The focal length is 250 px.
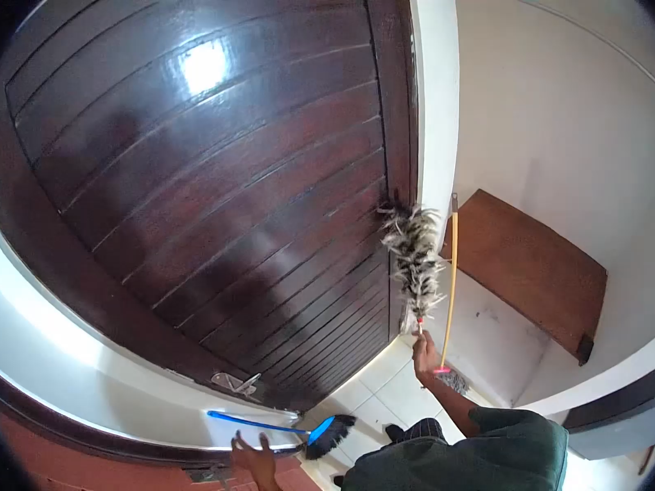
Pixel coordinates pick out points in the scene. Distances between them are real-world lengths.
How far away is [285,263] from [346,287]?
0.955 ft

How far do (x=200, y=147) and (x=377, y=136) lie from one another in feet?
1.268

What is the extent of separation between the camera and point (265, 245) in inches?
20.24

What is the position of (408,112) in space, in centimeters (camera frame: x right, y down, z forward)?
(19.8, -33.2, 54.0)

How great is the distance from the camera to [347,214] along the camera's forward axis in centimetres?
61.9

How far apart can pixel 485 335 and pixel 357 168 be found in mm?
1472

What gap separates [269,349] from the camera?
721 millimetres

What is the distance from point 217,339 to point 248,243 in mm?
282

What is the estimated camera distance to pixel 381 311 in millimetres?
1108

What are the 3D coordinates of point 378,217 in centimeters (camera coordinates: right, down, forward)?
(14.3, -8.0, 69.4)

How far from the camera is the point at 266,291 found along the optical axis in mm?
585

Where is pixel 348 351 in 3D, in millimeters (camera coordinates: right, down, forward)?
(99, 518, 1146)

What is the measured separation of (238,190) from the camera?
1.315 feet

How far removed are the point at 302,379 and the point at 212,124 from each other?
1.044 metres

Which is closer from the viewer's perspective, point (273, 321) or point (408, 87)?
point (408, 87)

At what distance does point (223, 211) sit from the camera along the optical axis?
404 millimetres

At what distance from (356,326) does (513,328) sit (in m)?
1.194

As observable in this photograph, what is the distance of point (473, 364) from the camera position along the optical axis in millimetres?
1285

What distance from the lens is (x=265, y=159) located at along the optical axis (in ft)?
1.330
